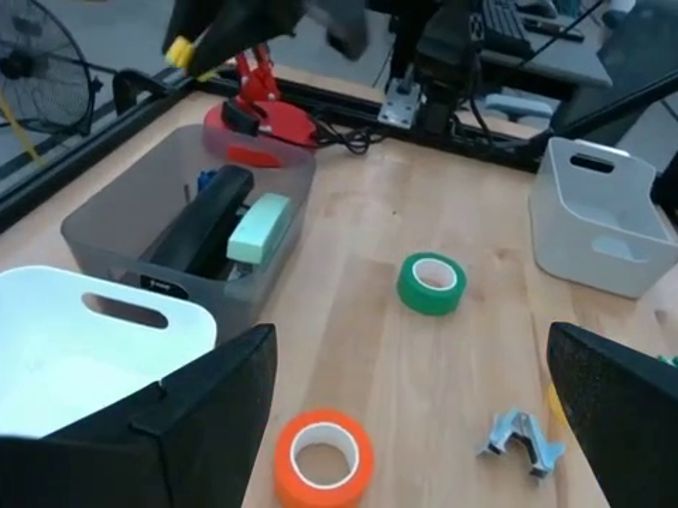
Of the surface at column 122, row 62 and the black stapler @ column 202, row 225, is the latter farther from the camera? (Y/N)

N.

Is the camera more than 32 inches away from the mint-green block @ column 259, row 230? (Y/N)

N.

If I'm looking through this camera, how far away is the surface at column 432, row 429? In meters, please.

0.329 meters.

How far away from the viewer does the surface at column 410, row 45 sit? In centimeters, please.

84.5 centimeters.

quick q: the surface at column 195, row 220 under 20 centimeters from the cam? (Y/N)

N.

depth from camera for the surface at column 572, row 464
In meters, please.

0.320 meters.

